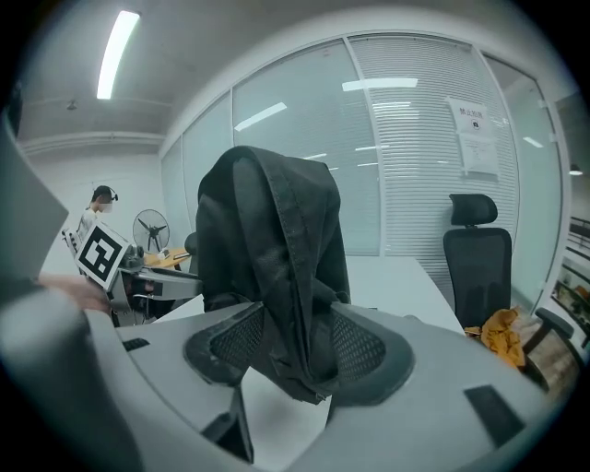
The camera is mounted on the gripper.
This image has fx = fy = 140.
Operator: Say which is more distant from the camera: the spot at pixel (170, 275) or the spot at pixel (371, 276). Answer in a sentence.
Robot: That would be the spot at pixel (371, 276).
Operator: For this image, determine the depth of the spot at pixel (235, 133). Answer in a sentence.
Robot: It's roughly 97.6 cm from the lens.
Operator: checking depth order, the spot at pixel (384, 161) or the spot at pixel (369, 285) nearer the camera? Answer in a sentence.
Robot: The spot at pixel (369, 285) is closer to the camera.
